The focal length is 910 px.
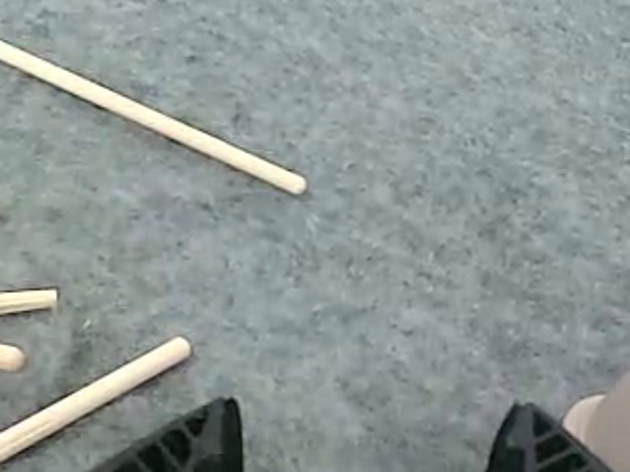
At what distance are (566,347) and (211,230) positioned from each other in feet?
0.301

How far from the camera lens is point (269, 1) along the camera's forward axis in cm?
27.6

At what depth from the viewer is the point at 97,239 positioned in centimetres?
21.5

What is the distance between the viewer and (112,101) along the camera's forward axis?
0.237 m

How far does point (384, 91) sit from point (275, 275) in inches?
2.93

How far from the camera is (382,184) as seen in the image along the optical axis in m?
0.244

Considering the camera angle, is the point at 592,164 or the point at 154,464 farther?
the point at 592,164

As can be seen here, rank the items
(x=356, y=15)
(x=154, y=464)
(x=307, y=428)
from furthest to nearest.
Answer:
(x=356, y=15), (x=307, y=428), (x=154, y=464)

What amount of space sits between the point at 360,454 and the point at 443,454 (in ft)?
0.062

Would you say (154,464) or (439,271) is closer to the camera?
(154,464)

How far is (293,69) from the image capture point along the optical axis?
26.1 centimetres

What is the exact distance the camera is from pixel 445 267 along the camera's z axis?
23.4 cm

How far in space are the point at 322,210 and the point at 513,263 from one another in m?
0.052

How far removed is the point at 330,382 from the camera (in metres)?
0.207

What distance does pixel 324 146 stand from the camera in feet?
0.810

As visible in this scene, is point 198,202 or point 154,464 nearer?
point 154,464

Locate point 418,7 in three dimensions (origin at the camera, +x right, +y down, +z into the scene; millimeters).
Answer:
(33, -72, 291)

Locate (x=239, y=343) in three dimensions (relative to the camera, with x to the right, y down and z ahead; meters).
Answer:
(-0.017, 0.025, 0.207)

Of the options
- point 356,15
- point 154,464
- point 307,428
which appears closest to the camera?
point 154,464

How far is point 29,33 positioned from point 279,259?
0.095 m

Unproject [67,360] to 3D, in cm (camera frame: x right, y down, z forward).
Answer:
(-5.4, 2.7, 19.6)

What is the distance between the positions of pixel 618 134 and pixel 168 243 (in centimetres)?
14.3

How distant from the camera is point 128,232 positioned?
217 mm
